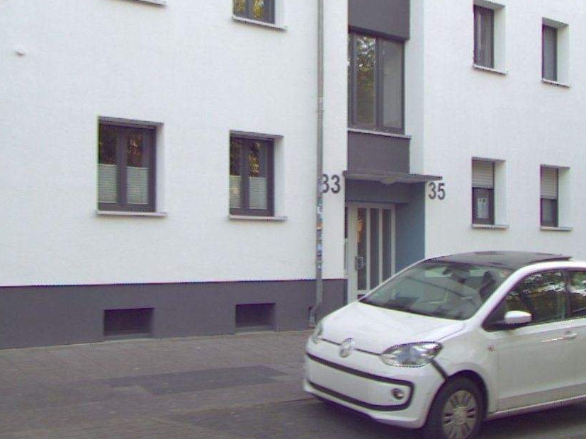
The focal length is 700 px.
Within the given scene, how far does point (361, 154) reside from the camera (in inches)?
498

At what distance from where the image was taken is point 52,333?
895 cm

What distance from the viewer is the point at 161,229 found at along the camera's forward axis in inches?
390

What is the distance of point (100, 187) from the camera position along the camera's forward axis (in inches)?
386

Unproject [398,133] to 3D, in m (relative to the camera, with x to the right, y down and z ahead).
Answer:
(1.93, -1.53, 13.18)

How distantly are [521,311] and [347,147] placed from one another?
6870mm

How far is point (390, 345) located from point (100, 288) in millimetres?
5034

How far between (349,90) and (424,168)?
1968 mm

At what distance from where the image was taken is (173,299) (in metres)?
9.98

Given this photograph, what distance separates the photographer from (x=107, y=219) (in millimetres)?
9432

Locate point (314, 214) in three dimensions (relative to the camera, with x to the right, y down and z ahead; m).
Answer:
(0.33, -0.08, 11.40)

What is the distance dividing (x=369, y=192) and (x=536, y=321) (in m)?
6.69

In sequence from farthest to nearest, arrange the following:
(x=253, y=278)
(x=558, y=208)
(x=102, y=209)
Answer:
(x=558, y=208)
(x=253, y=278)
(x=102, y=209)

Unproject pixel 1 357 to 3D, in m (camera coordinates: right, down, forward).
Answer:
(-3.37, 1.54, 7.77)

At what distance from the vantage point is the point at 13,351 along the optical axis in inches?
326

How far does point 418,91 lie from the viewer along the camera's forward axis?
13067 mm

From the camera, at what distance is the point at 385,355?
5.69 m

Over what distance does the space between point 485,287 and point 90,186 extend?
550 centimetres

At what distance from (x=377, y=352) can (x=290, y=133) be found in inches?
243

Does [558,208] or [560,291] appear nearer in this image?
[560,291]

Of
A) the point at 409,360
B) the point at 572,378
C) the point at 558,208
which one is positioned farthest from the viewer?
the point at 558,208

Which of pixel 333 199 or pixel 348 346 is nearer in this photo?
pixel 348 346

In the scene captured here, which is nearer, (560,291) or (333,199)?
(560,291)
